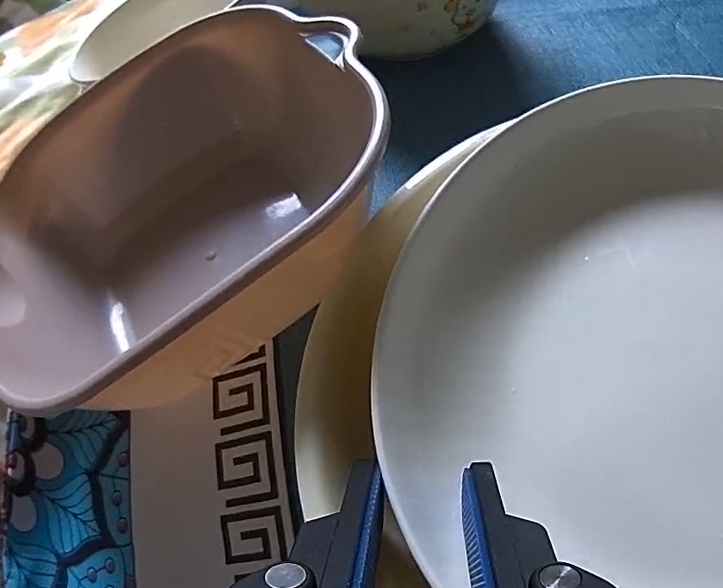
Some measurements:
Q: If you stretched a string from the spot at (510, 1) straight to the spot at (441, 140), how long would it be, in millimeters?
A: 129 mm
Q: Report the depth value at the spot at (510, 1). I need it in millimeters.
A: 272 mm
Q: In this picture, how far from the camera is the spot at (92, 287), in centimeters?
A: 21.9 cm
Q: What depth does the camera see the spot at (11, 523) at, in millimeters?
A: 162 mm
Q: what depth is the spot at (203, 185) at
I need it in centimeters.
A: 24.1 cm
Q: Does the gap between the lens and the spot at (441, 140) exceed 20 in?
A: no
